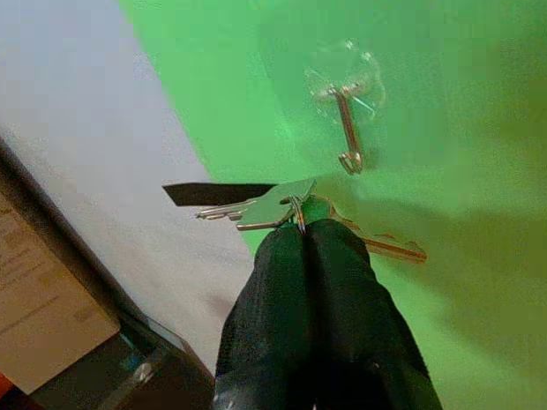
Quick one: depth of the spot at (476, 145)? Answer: 8.6 centimetres
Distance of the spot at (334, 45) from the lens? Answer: 9.4 centimetres
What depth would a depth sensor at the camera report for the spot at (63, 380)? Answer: 59.1 centimetres
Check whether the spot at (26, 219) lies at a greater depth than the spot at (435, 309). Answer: yes
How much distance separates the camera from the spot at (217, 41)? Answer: 12.0 centimetres
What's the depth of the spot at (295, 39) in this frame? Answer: 10.0 centimetres
